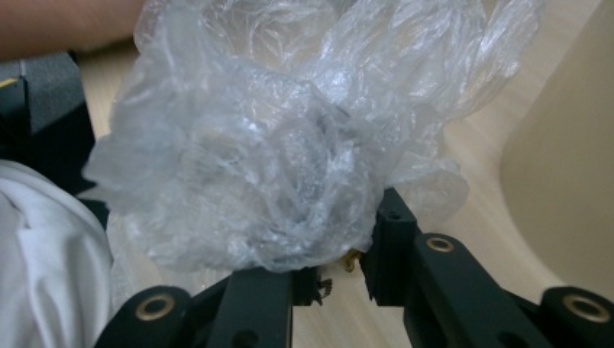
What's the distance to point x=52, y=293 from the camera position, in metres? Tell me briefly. The z-distance from the camera to point x=52, y=293 is 0.199 metres.
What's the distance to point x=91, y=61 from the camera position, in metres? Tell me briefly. The z-distance from the camera to point x=91, y=61 is 0.254 metres.
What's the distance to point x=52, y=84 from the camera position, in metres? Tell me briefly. The z-distance from the camera to point x=52, y=84 is 1.151 metres.
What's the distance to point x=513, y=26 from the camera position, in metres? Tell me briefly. The z-distance from the camera to point x=513, y=26 is 0.134 metres.
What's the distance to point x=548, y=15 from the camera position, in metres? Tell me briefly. The z-distance from the camera to point x=548, y=15 is 0.231 metres.
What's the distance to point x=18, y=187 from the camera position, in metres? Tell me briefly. The z-distance from the camera to point x=18, y=187 is 0.235 metres.
